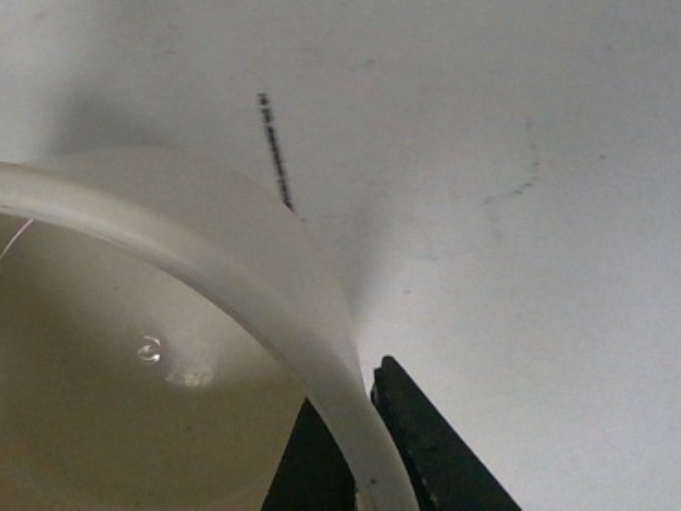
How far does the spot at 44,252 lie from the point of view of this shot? 6.0 in
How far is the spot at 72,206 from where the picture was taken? 2.4 in
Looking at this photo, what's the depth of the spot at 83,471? 6.2 in
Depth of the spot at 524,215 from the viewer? 6.7 in
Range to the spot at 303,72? 6.6 in
